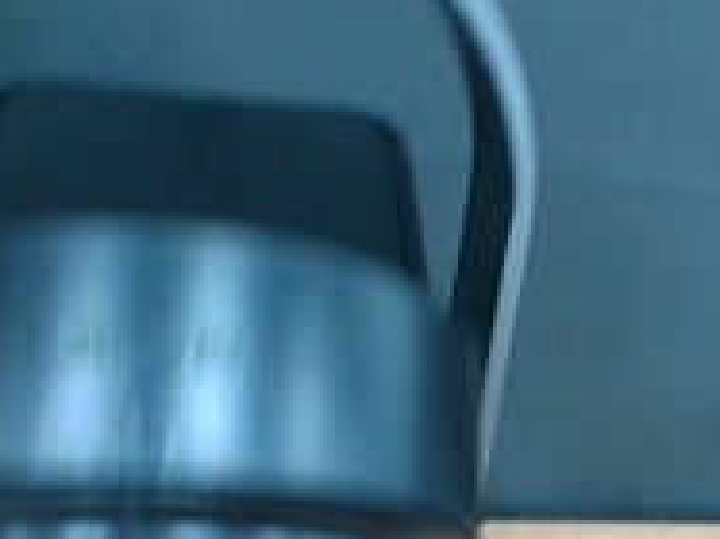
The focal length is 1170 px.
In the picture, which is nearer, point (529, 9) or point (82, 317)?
point (82, 317)

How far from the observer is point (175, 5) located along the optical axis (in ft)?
1.552

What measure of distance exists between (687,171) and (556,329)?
0.340 ft

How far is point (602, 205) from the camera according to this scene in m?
0.563

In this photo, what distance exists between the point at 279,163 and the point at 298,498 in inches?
7.22

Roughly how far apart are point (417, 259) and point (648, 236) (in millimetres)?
301

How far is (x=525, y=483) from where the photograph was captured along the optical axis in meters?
0.652

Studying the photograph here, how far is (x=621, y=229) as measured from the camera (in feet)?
1.870

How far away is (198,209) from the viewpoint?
30.5 cm

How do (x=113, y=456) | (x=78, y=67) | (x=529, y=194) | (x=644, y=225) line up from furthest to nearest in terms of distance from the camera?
(x=644, y=225)
(x=78, y=67)
(x=529, y=194)
(x=113, y=456)

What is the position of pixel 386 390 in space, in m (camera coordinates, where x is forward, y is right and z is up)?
(0.166, 0.004, -0.017)

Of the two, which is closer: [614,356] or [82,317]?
[82,317]

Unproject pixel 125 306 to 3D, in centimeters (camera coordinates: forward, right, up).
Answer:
(15.4, -3.0, -0.5)

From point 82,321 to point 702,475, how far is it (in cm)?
56.8

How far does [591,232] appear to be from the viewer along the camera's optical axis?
571mm

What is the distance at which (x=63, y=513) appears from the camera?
0.488 feet

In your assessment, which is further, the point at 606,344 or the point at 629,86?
the point at 606,344

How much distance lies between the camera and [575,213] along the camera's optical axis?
0.565 metres

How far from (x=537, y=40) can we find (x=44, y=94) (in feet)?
0.834

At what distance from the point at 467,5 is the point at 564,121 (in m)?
0.362

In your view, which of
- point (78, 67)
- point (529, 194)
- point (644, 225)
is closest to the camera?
point (529, 194)

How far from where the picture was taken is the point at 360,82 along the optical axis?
0.515 m

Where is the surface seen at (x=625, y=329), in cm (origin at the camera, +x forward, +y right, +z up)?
(60.1, 13.7, -3.1)
